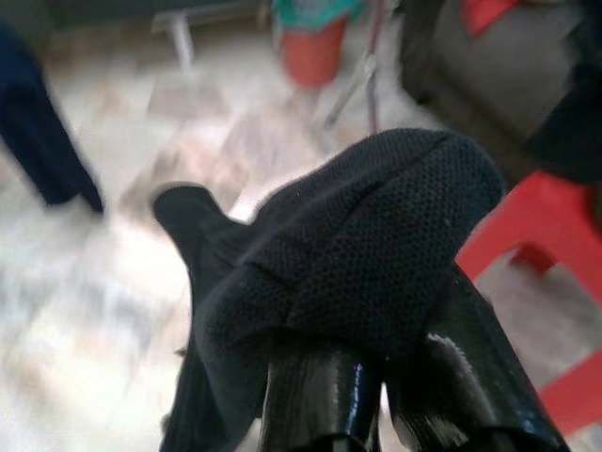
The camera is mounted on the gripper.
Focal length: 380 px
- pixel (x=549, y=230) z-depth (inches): 19.7
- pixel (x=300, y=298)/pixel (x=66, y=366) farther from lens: pixel (x=66, y=366)
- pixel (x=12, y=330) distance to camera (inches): 32.1
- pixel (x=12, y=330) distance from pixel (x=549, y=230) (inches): 40.7
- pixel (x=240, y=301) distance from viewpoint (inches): 2.5
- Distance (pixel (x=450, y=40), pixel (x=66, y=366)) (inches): 45.6
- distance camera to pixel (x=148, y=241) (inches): 37.4
